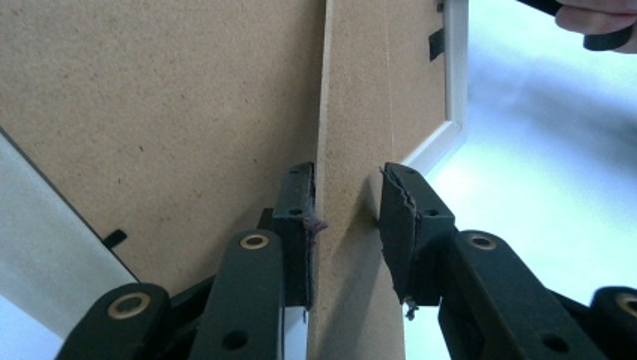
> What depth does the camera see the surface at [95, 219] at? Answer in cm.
9.7 cm
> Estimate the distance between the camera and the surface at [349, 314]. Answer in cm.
9.0 cm
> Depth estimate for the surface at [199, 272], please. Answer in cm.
13.5 cm
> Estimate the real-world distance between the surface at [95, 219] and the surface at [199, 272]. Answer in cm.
5.0 cm
